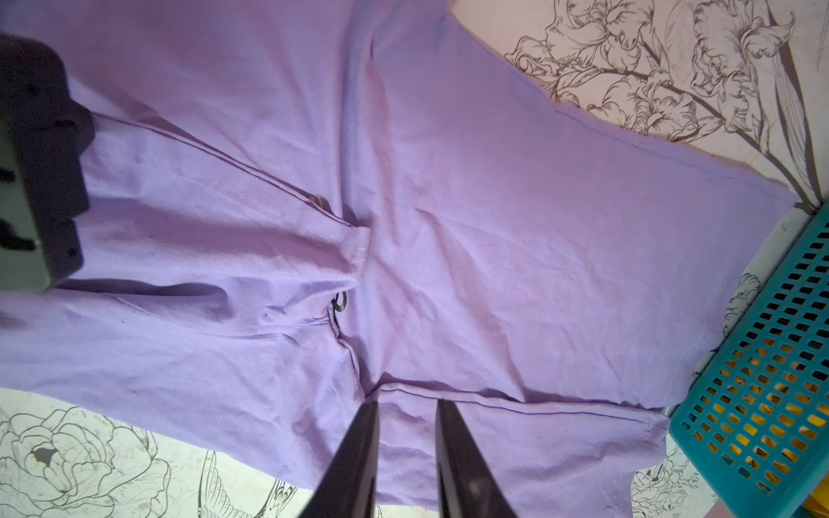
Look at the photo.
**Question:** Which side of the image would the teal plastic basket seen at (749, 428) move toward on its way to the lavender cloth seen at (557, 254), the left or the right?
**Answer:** left

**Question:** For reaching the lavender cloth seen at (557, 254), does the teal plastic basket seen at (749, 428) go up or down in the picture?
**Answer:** up

